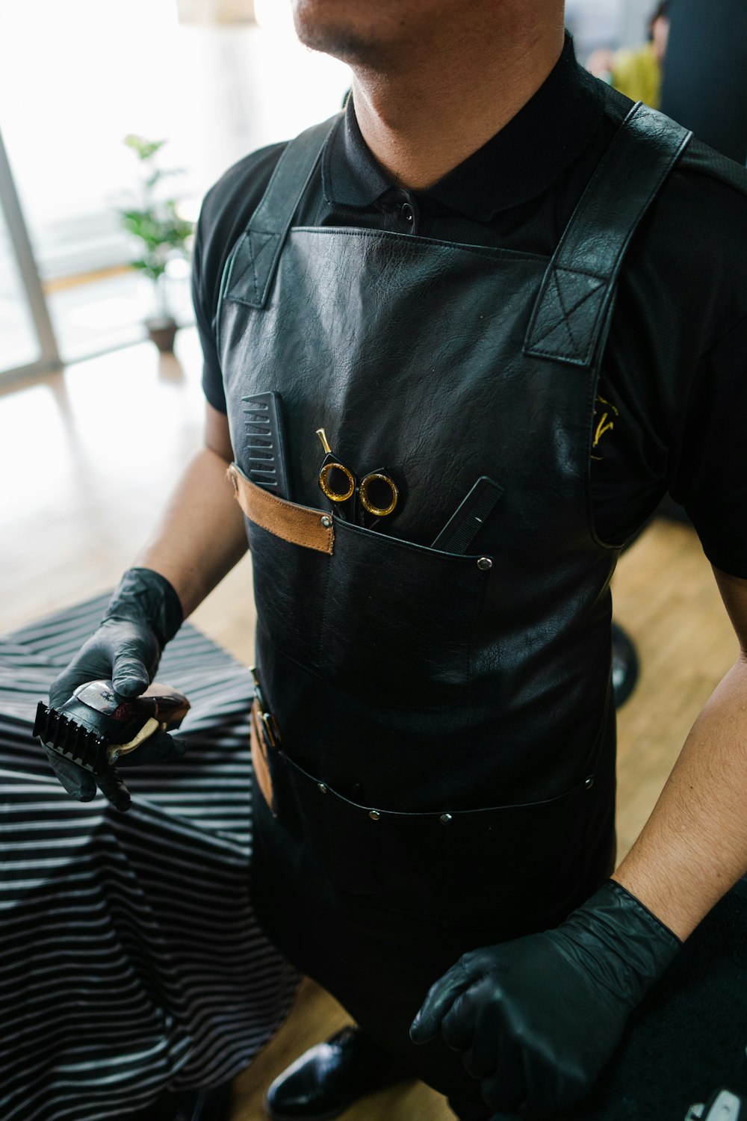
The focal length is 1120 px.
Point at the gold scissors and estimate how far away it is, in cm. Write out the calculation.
Position in the image: (355, 491)
Endpoints: (317, 435), (392, 513)
Apparent span = sqrt((392 - 317)^2 + (513 - 435)^2) = 108 px
Physical span ≈ 8.1 cm
Depth = focal length * physical span / apparent span = 1120 * 8.1 / 108 = 84.0 cm
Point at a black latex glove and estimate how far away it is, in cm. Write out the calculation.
Position in the image: (125, 669)
Endpoints: (90, 800), (148, 569)
Apparent span = sqrt((148 - 90)^2 + (800 - 569)^2) = 238 px
Physical span ≈ 21.9 cm
Depth = focal length * physical span / apparent span = 1120 * 21.9 / 238 = 103.1 cm
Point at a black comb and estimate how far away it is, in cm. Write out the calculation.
Position in the image: (266, 443)
Endpoints: (259, 394), (273, 493)
Apparent span = sqrt((273 - 259)^2 + (493 - 394)^2) = 100 px
Physical span ≈ 8.1 cm
Depth = focal length * physical span / apparent span = 1120 * 8.1 / 100 = 90.7 cm
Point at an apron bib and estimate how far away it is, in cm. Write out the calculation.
Position in the image: (405, 623)
Endpoints: (412, 1060), (439, 246)
Apparent span = sqrt((439 - 412)^2 + (1060 - 246)^2) = 814 px
Physical span ≈ 63.3 cm
Depth = focal length * physical span / apparent span = 1120 * 63.3 / 814 = 87.1 cm
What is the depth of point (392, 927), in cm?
100.7
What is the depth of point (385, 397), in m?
0.822
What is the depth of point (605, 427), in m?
0.773
